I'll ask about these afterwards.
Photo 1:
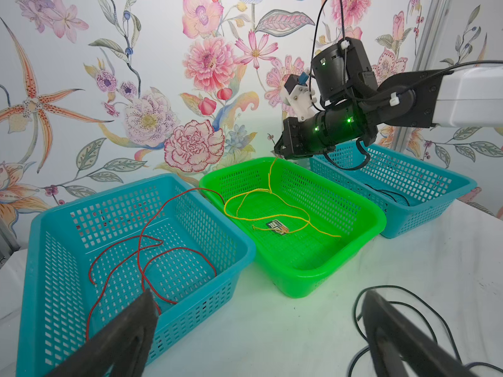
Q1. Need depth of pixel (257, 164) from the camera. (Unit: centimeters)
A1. About 61.5 centimetres.

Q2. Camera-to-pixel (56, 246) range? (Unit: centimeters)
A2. About 38.8 centimetres.

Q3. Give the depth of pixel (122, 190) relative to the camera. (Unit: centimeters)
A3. About 48.3 centimetres.

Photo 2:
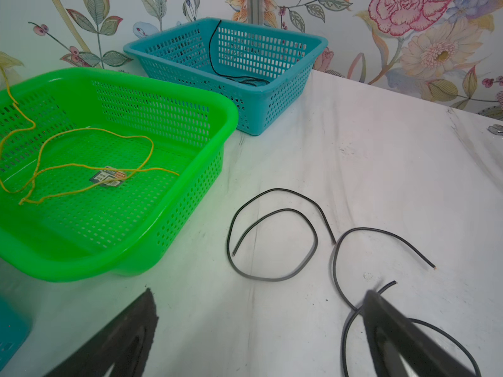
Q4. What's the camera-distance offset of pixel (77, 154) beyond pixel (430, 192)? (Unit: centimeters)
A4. About 7.3 centimetres.

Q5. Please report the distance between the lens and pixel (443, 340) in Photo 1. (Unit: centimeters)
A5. About 30.1 centimetres.

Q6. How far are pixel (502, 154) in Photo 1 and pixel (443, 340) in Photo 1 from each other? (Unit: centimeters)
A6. About 56.0 centimetres.

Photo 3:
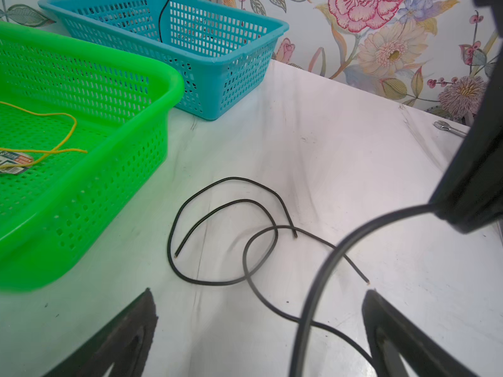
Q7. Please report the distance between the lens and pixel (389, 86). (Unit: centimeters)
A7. About 52.8 centimetres.

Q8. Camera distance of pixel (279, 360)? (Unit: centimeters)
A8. About 16.5 centimetres.

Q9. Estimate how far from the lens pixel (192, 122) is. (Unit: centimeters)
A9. About 34.8 centimetres.

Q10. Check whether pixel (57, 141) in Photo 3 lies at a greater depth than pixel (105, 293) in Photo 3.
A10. Yes.

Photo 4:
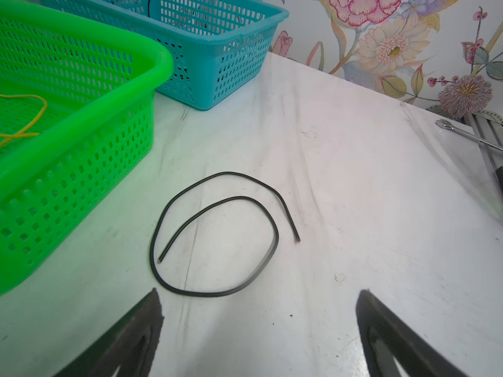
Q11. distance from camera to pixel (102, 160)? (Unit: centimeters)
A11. About 17.5 centimetres.

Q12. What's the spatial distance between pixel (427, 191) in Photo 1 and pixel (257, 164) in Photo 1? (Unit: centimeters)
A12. About 47.2 centimetres.

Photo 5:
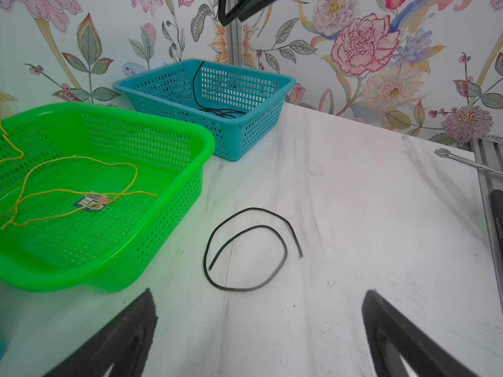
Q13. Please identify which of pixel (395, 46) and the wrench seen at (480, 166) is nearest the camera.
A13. The wrench seen at (480, 166).

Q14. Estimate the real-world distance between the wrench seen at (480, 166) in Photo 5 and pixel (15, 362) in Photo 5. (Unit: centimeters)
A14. About 75.2 centimetres.

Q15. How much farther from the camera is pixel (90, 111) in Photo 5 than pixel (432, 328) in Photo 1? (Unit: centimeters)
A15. 9.3 centimetres.

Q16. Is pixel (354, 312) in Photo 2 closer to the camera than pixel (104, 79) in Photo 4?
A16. Yes.

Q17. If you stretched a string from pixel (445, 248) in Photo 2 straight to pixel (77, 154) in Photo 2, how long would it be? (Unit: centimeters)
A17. About 56.6 centimetres.

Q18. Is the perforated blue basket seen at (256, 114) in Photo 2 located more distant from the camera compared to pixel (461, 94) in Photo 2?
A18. No.

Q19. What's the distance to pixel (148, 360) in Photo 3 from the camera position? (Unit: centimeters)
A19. About 16.0 centimetres.

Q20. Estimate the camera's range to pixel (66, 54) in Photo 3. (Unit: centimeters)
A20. About 27.0 centimetres.

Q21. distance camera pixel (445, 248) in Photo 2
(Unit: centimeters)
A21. About 25.1 centimetres.

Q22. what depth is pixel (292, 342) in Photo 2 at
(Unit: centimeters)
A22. About 20.3 centimetres.

